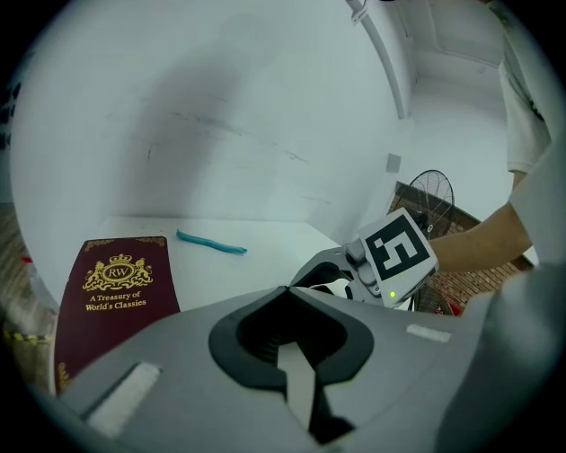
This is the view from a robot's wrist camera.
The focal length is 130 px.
**Question:** Give me the depth of the spot at [353, 208]. Round it.
**Answer:** ~110 cm

**Question:** Compute the depth of the spot at [282, 153] in camera coordinates. Round it.
**Answer:** ~46 cm

**Question:** Tell me the distance between the camera and the spot at [387, 152]. Round it.
**Answer:** ~110 cm

**Question:** What's the distance to the spot at [192, 123] from the camera position? Round it.
**Answer:** ~25 cm

**Question:** Could you check if the spot at [274, 155] is closer to the camera than 80 cm? Return a boolean.
**Answer:** True

**Question:** which of the spot at [370, 195] and the spot at [317, 154] does the camera see from farther away
**Answer:** The spot at [370, 195]

**Question:** How distant is the spot at [192, 123] from the spot at [317, 154]? Round it.
**Answer:** ~49 cm

